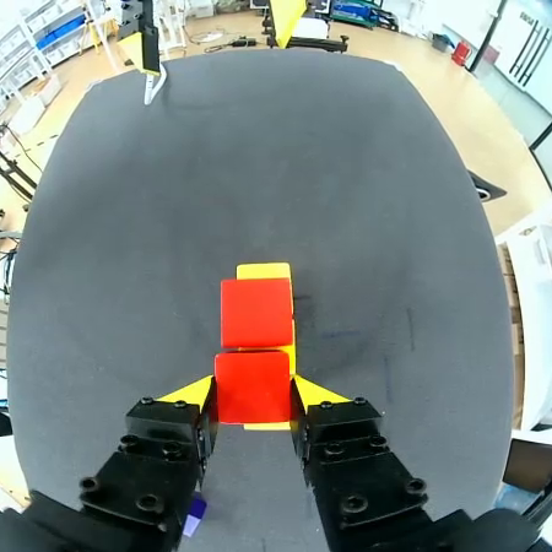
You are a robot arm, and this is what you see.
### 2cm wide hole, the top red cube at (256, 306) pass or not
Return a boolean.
False

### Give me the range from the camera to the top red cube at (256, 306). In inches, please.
4.4in

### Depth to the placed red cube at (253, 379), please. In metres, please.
0.116m

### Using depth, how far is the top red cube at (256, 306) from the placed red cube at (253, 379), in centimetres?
3.5cm

